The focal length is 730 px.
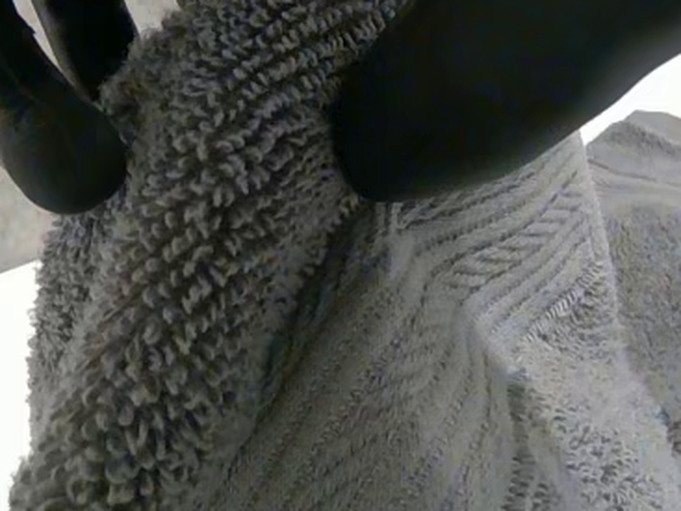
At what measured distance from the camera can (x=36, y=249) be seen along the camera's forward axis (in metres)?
0.634

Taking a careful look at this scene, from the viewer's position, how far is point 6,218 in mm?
618

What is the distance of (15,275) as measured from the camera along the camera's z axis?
0.611 m

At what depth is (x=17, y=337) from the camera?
0.508 metres
